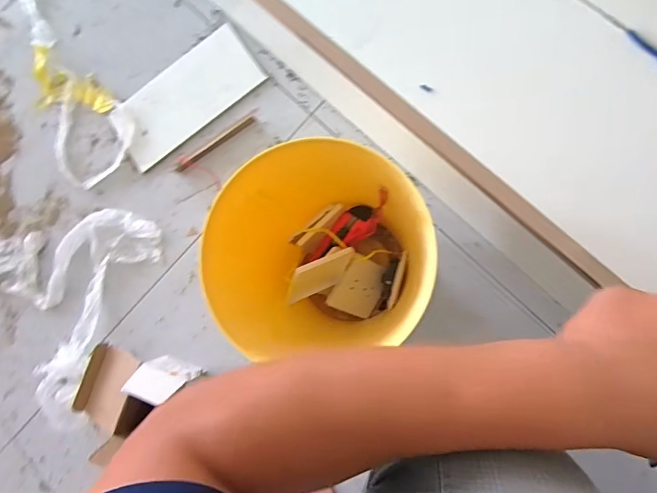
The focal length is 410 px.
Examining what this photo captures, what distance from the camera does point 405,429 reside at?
0.738 feet

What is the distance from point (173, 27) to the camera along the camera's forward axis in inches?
29.19

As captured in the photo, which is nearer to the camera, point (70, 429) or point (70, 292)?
point (70, 429)

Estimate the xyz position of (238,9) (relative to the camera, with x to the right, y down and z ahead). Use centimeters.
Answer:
(-15.7, -41.4, 70.7)

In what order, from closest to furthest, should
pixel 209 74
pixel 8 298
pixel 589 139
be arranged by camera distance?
pixel 589 139
pixel 209 74
pixel 8 298

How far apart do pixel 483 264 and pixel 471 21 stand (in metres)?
0.332

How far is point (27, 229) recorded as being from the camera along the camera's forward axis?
2.567ft

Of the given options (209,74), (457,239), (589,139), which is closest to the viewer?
(589,139)

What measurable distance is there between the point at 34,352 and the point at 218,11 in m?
0.716

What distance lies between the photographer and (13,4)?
79.2 cm

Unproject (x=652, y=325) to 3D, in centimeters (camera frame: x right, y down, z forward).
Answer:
(18.9, 4.6, 23.6)

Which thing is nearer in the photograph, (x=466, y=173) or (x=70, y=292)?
(x=466, y=173)

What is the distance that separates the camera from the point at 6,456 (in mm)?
747

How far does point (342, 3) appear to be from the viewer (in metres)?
0.483

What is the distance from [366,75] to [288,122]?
25.2 centimetres

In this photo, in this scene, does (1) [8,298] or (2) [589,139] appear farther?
(1) [8,298]

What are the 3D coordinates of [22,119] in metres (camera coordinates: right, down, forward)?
(-0.605, -0.251, 0.803)

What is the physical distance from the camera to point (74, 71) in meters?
0.766

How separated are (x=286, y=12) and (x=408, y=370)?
0.456 metres

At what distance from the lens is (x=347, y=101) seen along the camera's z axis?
67.1 centimetres

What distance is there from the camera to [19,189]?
2.614ft

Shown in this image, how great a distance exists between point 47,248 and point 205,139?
1.228 ft

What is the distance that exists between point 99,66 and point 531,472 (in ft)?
2.942
